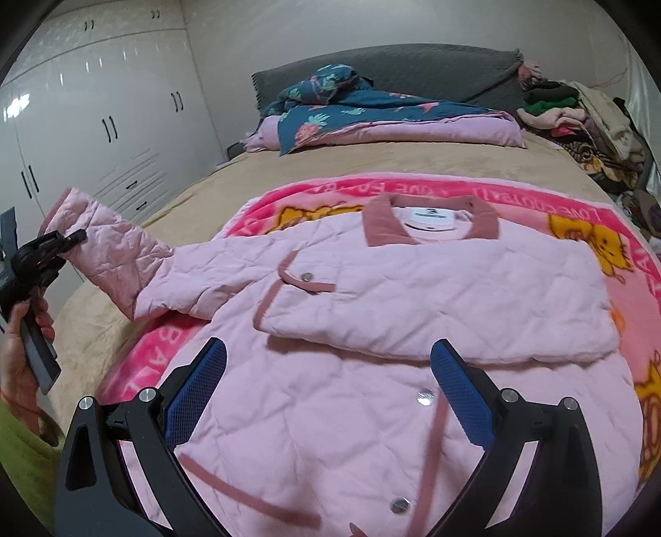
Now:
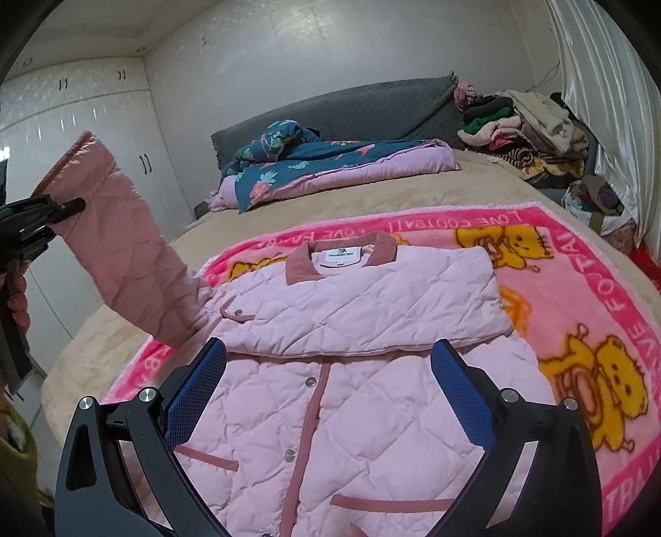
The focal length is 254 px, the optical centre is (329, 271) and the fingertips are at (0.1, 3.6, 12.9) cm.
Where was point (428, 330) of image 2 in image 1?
[563, 338]
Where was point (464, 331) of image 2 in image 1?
[593, 344]
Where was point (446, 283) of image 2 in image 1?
[571, 280]
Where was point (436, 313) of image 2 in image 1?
[566, 316]
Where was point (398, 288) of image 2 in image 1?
[524, 276]
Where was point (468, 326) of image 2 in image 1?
[596, 339]
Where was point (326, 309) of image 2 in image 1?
[443, 291]
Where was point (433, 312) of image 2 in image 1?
[563, 315]
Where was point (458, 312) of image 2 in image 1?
[586, 319]
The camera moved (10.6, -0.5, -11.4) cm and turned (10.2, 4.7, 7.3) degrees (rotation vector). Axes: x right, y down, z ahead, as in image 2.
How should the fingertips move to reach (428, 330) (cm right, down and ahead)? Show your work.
Same point in image 1: (563, 338)
Lens distortion: too large to triangulate
Depth by eye ≈ 28.3 cm
Right of the camera ≈ 11.9 cm
Down from the camera ≈ 7.2 cm
From the fingertips = (right, down, depth) − fingertips = (11.9, 7.2, 28.3) − (0.1, 3.6, 12.9) = (11.8, 3.6, 15.4) cm
Would closing now pinch that exact spot? no
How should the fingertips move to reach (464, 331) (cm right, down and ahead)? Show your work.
Same point in image 1: (593, 344)
Lens distortion: too large to triangulate
Depth by eye ≈ 26.4 cm
Right of the camera ≈ 16.0 cm
Down from the camera ≈ 7.1 cm
From the fingertips = (right, down, depth) − fingertips = (16.0, 7.1, 26.4) − (0.1, 3.6, 12.9) = (15.9, 3.5, 13.5) cm
Would closing now pinch that exact spot? no
